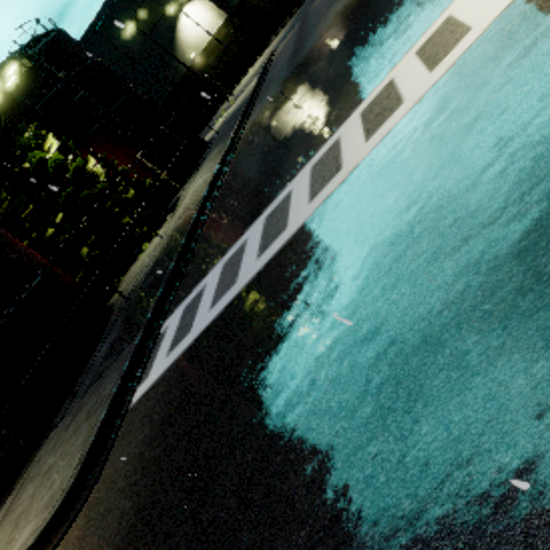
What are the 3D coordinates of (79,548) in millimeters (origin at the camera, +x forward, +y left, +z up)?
(9343, 2766, -3777)

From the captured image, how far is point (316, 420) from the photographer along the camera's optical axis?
19.1 ft

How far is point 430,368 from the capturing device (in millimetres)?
4857

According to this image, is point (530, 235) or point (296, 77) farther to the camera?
point (296, 77)

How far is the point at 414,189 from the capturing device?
7.22m

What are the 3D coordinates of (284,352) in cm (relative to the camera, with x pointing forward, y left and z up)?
(747, -8, -84)

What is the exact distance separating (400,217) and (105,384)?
963cm

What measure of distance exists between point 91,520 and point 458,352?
7092 mm

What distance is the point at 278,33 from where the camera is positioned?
6241 cm

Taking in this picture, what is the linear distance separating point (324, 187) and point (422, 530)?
283 inches

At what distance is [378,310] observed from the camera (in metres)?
6.14

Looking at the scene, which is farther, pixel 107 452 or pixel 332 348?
pixel 107 452

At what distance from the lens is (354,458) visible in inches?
196

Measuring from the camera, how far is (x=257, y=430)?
22.1 feet

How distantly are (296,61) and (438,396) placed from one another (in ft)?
87.8

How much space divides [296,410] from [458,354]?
2.07m

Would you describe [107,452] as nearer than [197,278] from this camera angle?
Yes

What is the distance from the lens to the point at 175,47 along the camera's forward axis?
64123mm

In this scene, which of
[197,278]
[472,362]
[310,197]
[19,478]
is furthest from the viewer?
[19,478]

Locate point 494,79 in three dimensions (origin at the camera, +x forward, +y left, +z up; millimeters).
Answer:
(7254, -2479, 2244)

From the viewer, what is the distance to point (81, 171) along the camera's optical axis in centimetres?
3077

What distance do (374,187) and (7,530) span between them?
1039cm

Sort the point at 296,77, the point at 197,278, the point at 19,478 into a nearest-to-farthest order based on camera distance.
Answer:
the point at 197,278
the point at 19,478
the point at 296,77
